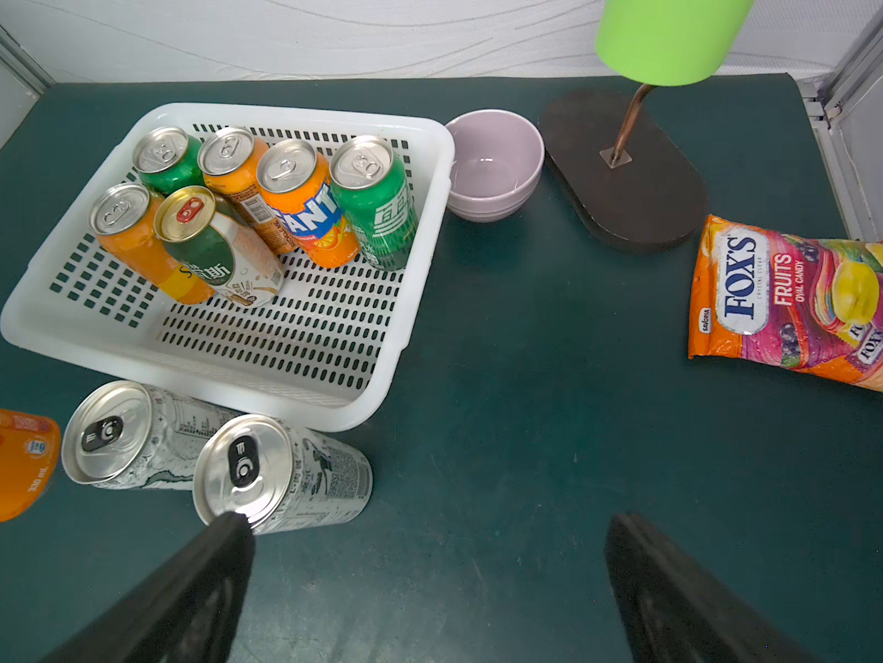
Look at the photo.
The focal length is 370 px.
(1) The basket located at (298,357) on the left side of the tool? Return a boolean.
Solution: True
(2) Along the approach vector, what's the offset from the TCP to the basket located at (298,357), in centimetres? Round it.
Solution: 26 centimetres.
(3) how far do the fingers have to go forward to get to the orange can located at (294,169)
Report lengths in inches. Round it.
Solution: 11 inches.
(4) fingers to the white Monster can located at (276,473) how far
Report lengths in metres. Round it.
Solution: 0.12 metres.
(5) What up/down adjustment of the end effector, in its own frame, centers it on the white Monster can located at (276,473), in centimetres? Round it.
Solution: 6 centimetres down.
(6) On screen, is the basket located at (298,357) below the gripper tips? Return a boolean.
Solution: False.
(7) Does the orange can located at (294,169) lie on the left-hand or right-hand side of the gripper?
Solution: Left.
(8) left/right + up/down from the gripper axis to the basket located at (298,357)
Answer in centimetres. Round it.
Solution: 13 centimetres left, 11 centimetres down.
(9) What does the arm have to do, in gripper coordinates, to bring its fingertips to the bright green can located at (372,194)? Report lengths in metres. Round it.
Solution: 0.04 metres left, 0.04 metres up, 0.25 metres forward.
